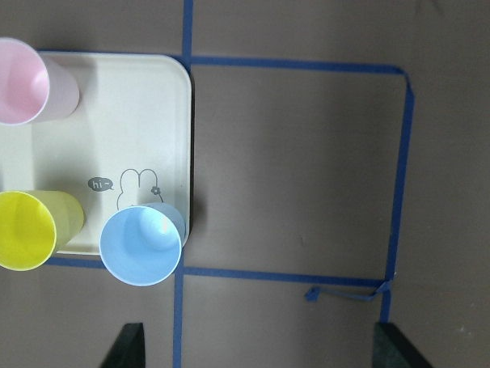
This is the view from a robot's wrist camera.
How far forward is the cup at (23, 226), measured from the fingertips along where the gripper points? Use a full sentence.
Only counting the approach direction, the cup at (23, 226) is forward of the fingertip plane by 237 mm.
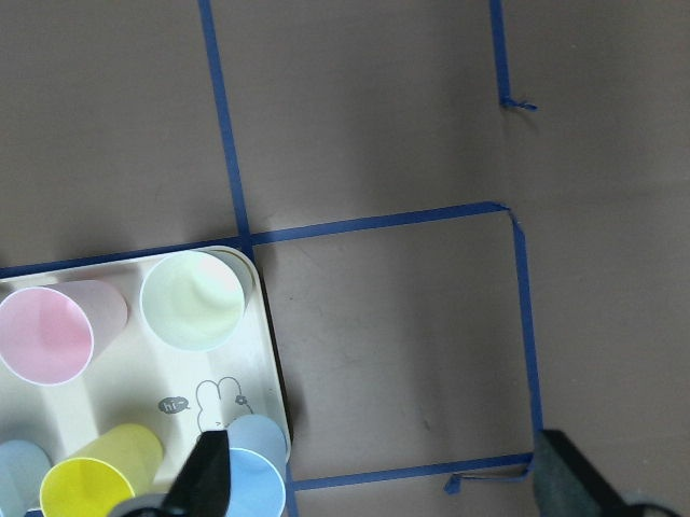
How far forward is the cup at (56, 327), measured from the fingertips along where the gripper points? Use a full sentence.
Only counting the approach direction, the cup at (56, 327) is forward of the fingertip plane by 263 mm.
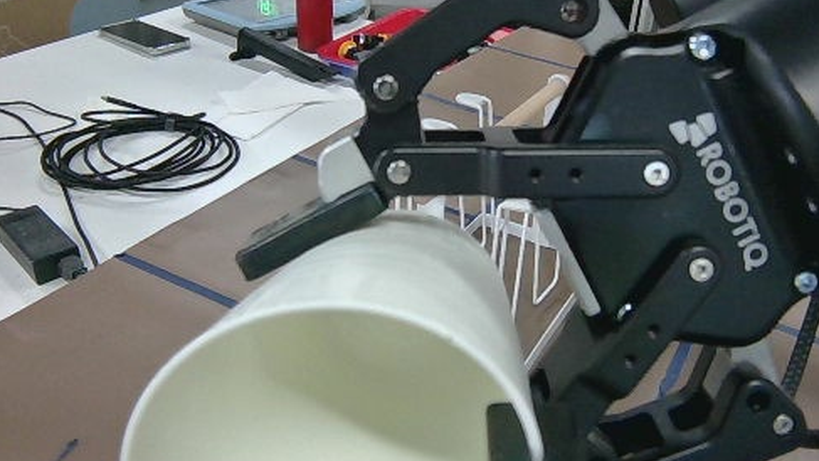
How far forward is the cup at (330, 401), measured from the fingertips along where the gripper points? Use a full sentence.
Only counting the approach direction, the cup at (330, 401) is forward of the fingertip plane by 48 mm.
